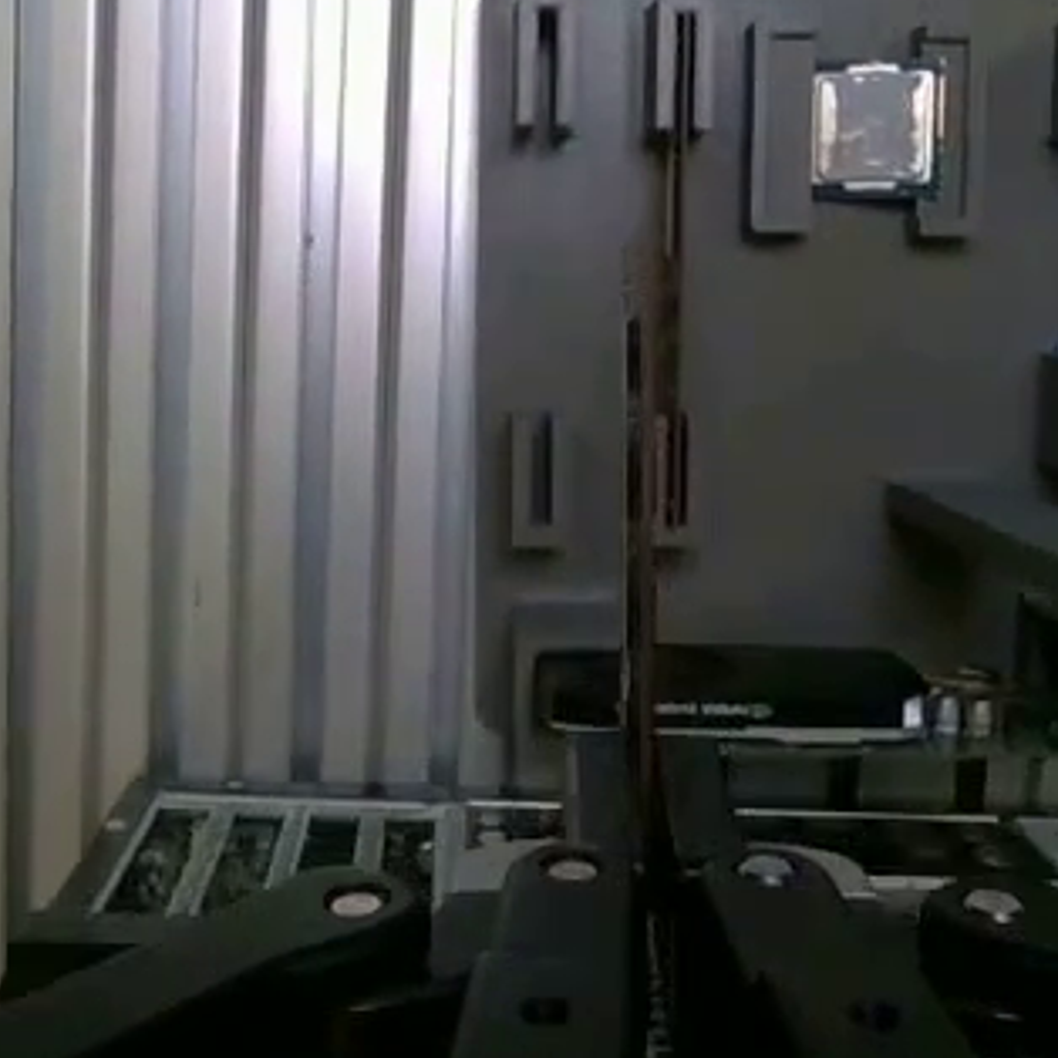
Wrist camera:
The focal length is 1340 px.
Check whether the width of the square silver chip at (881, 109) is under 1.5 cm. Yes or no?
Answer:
no
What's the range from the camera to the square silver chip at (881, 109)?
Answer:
13.9 in
